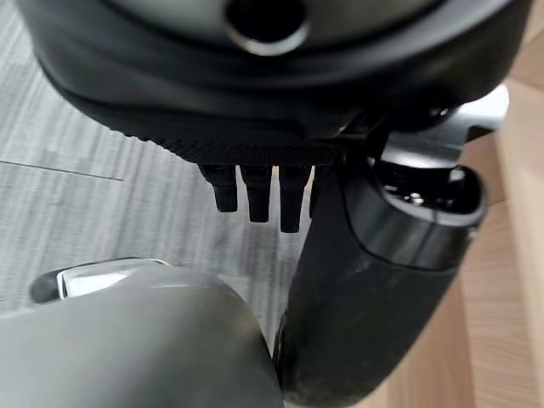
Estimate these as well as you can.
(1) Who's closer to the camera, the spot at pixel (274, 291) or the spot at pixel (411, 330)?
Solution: The spot at pixel (411, 330)
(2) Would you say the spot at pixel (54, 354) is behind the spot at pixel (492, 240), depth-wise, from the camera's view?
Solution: No
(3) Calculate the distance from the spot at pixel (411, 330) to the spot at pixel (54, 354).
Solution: 151 mm
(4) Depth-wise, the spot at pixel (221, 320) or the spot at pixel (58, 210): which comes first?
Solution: The spot at pixel (221, 320)
